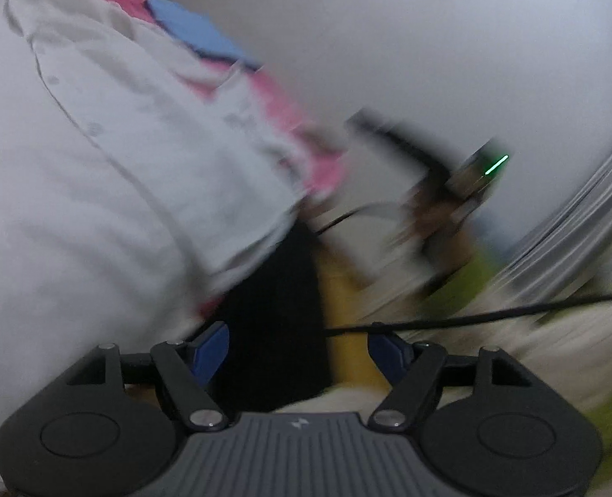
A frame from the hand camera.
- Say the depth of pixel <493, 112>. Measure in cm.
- I'd say 127.2 centimetres.
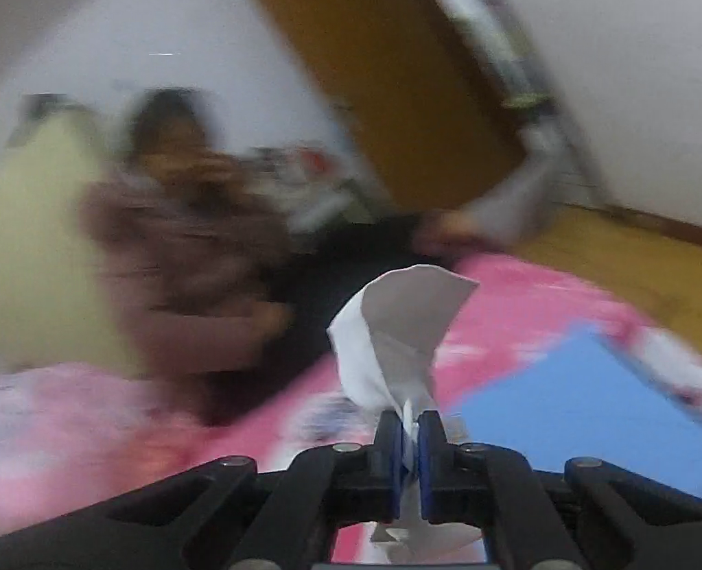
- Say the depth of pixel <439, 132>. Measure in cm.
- I'd say 227.4 centimetres.
